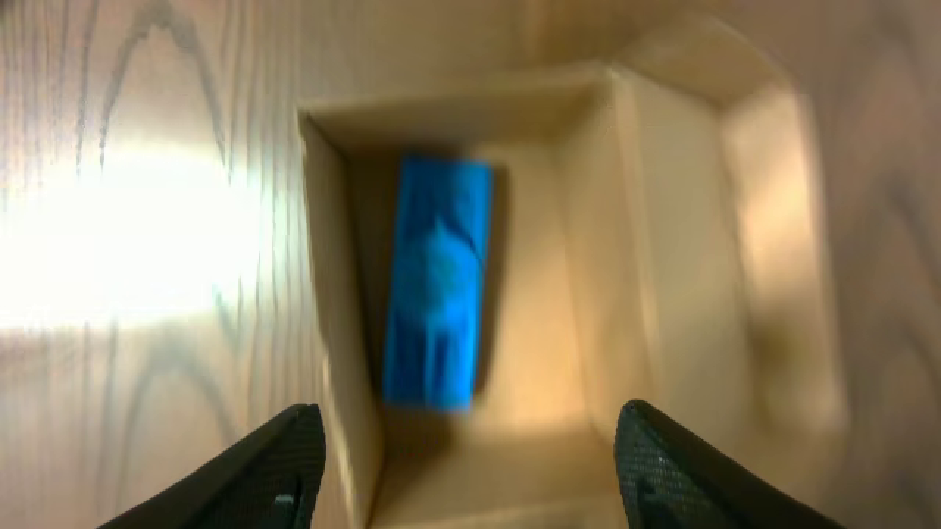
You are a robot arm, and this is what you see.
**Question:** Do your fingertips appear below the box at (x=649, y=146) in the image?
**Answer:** Yes.

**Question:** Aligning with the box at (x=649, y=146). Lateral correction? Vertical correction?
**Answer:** 3.4 in right, then 1.1 in up.

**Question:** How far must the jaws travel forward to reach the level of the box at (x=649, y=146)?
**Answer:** 6.2 in.

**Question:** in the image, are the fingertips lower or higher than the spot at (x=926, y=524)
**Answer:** Higher.

